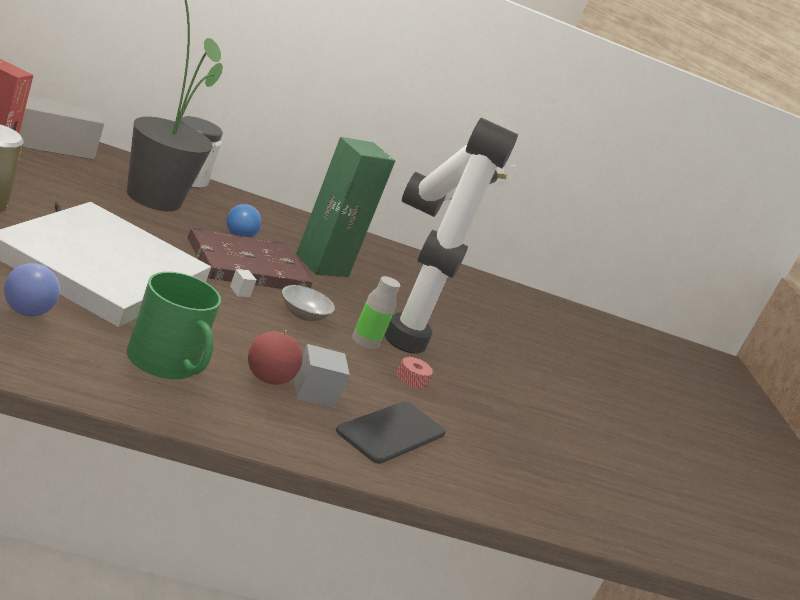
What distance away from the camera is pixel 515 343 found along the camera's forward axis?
176.1cm

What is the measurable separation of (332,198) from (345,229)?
5.4 cm

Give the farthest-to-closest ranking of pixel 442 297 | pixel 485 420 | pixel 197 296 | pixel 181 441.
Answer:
pixel 442 297 > pixel 485 420 > pixel 197 296 > pixel 181 441

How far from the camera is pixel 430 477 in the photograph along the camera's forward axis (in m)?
1.291

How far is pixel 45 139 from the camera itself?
5.621ft

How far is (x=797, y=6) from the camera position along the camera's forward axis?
428.1 cm

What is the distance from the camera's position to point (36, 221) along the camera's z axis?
1.430 metres

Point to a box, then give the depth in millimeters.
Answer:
[249, 256], 1614 millimeters

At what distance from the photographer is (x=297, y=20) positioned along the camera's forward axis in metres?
1.816

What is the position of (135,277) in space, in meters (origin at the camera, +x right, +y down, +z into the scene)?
(-0.353, -0.030, 1.396)

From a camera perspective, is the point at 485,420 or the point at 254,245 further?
the point at 254,245

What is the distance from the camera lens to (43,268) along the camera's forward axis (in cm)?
125.3

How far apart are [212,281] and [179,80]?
490mm

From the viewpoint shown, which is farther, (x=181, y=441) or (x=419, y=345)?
(x=419, y=345)

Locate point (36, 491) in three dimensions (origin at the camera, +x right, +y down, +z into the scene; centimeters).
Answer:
(-76.7, 40.4, 220.5)

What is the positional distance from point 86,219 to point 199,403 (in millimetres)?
405

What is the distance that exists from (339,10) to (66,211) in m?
0.619

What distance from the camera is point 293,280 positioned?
160.4 centimetres
